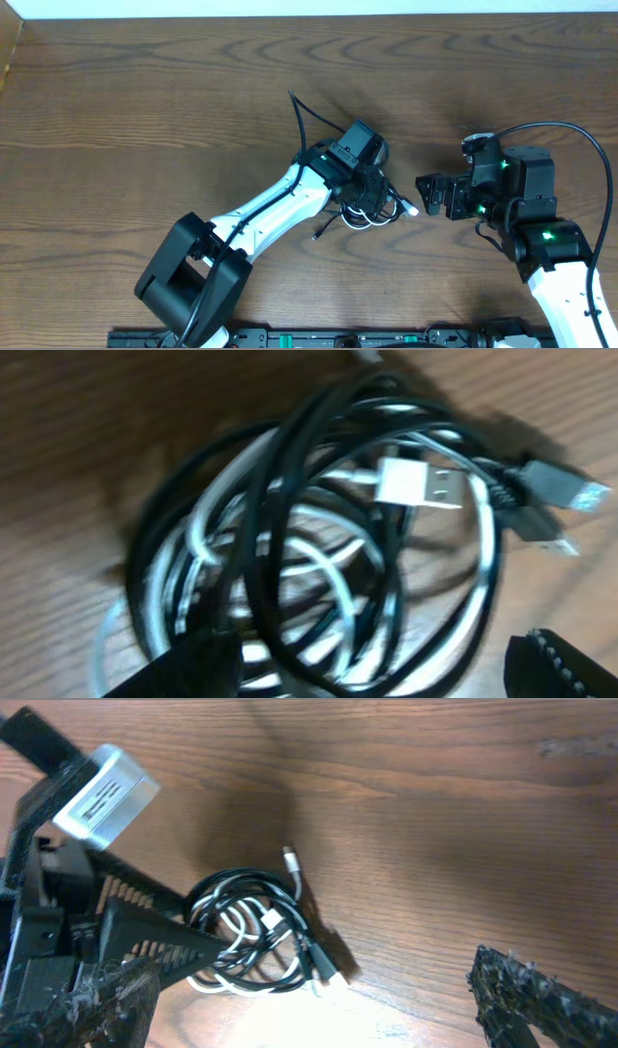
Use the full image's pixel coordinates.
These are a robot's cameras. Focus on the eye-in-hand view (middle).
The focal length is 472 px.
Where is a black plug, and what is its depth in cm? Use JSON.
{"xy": [564, 495], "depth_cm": 16.1}
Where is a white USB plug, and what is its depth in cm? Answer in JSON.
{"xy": [408, 488], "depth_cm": 14.2}
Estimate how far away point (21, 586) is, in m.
0.13
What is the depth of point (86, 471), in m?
0.13
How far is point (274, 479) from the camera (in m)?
0.11
